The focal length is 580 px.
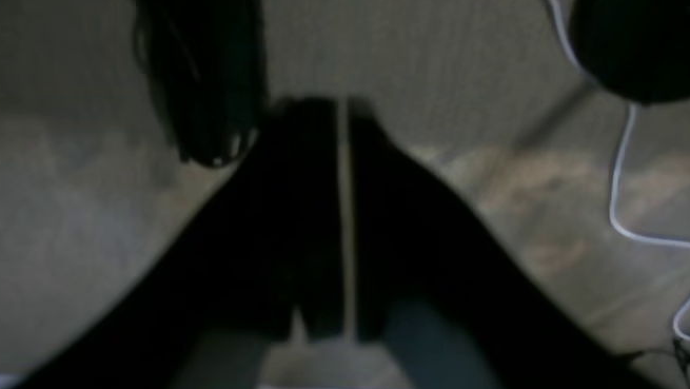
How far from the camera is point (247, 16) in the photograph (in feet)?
1.833

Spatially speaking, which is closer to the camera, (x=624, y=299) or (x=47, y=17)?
(x=47, y=17)

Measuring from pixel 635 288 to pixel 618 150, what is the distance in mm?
288

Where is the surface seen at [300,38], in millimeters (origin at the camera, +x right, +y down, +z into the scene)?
(-47, -164, 603)

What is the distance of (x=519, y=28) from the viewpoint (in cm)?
60.7

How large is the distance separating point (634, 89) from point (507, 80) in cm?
14.0

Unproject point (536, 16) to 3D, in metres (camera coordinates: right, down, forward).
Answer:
(0.199, -0.185, 0.599)

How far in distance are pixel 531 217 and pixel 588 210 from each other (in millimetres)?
76

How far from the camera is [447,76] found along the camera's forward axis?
64.3 cm

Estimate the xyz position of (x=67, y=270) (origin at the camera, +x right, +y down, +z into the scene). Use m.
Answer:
(-0.398, 0.109, 0.826)

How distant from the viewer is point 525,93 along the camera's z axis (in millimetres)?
662

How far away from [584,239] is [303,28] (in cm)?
50.3

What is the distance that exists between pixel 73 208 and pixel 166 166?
0.490 ft

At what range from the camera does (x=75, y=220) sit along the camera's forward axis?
764 millimetres

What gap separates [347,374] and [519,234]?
0.375 meters

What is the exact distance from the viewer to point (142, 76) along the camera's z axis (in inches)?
24.95

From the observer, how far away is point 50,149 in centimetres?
69.1

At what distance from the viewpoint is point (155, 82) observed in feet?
2.092

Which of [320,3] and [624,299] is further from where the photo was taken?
[624,299]

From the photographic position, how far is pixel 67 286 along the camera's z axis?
847mm
